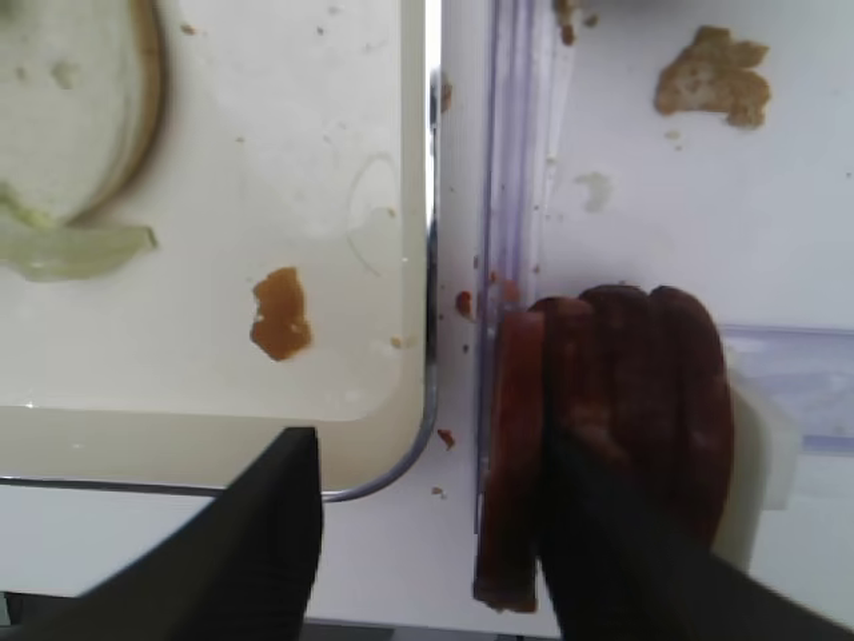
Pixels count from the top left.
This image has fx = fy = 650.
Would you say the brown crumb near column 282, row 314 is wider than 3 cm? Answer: No.
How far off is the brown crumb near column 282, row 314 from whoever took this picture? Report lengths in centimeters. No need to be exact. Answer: 18
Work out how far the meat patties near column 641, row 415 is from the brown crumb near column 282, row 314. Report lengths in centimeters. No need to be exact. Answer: 10
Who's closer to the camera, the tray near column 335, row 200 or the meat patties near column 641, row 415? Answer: meat patties
